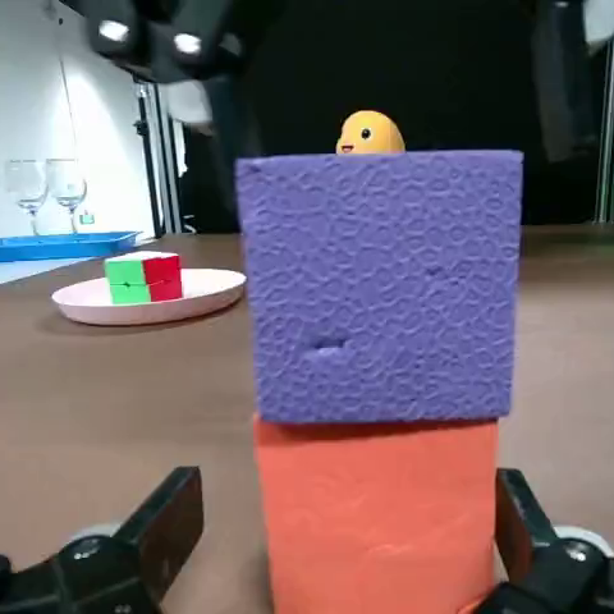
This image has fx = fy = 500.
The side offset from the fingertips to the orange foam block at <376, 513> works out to 8 mm to the right.
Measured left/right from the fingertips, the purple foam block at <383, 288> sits 10 mm to the right.
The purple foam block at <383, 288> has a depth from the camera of 109 mm.
